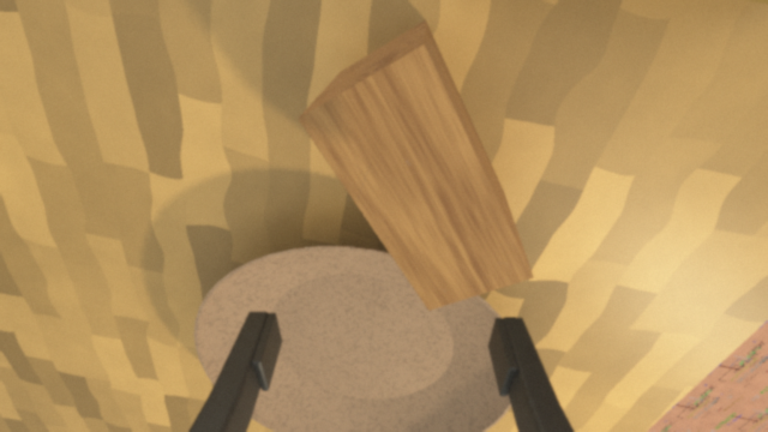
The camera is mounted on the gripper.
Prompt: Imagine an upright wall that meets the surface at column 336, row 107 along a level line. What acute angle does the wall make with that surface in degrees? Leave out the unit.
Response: 90

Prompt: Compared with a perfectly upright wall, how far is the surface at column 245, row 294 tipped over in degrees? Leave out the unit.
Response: 60

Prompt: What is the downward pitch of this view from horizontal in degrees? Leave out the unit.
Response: 57

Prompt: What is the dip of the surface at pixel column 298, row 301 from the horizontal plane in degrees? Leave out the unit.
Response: 0

